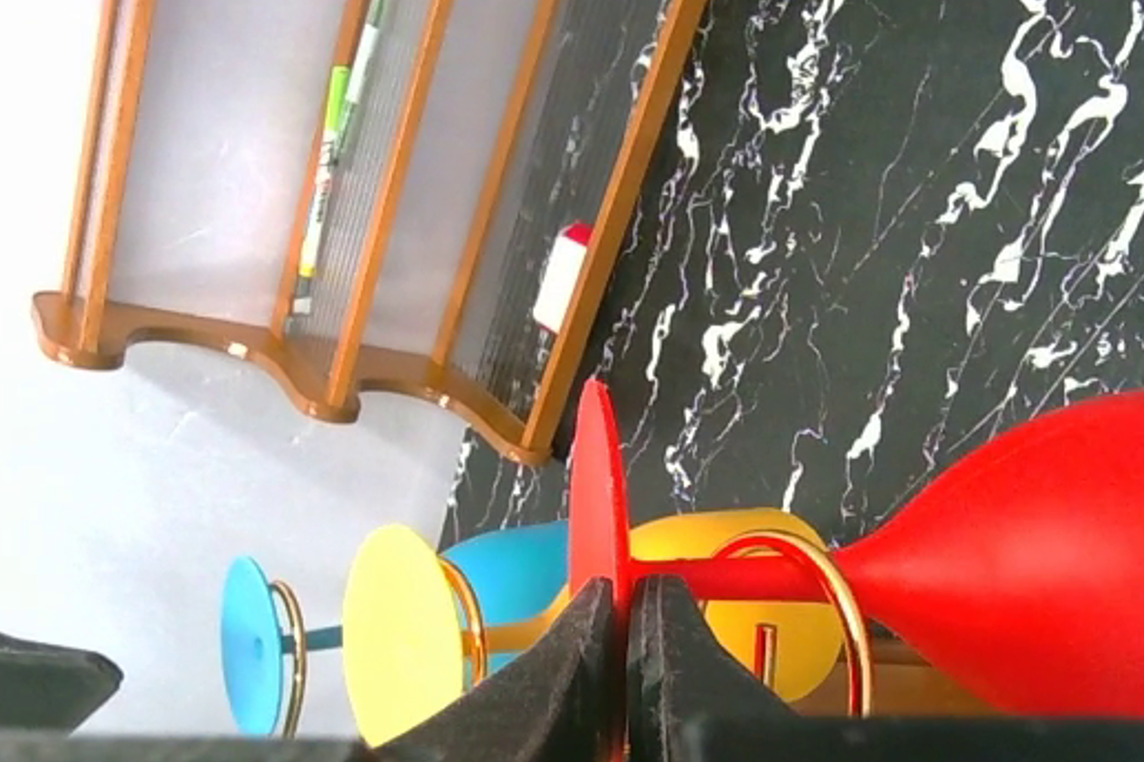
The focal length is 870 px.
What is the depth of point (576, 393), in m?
0.635
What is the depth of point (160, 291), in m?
0.603
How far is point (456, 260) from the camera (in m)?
0.722
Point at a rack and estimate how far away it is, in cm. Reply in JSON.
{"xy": [525, 69], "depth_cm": 67.0}
